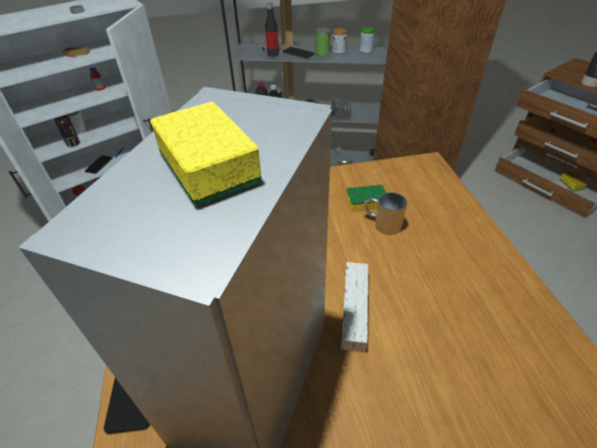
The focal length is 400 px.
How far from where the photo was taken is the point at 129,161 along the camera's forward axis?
41.1 centimetres

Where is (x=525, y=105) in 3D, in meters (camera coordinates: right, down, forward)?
(1.118, -0.581, 1.969)

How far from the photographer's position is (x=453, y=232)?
0.988 meters

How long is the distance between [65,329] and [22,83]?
115.3cm

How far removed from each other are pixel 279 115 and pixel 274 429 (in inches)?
17.04

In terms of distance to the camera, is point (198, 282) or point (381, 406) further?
point (381, 406)

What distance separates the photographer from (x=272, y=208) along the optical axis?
1.157 feet

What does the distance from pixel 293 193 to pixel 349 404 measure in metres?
0.460

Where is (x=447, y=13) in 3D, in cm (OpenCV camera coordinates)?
(55.7, -78.7, 149.7)

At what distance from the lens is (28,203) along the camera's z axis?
86.93 inches

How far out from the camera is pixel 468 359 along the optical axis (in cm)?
74.8

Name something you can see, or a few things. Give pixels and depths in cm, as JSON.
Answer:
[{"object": "sponge", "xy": [207, 152], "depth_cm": 34.8}, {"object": "box", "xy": [355, 308], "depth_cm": 79.3}, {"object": "mug", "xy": [386, 217], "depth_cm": 95.0}]

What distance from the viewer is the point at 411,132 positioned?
6.020ft

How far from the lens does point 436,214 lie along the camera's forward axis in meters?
1.038

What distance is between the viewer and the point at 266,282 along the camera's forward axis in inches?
15.02

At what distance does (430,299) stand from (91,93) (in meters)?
1.852

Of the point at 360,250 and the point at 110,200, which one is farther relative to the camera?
the point at 360,250

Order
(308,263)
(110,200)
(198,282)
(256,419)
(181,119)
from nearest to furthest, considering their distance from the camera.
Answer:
1. (198,282)
2. (110,200)
3. (181,119)
4. (256,419)
5. (308,263)
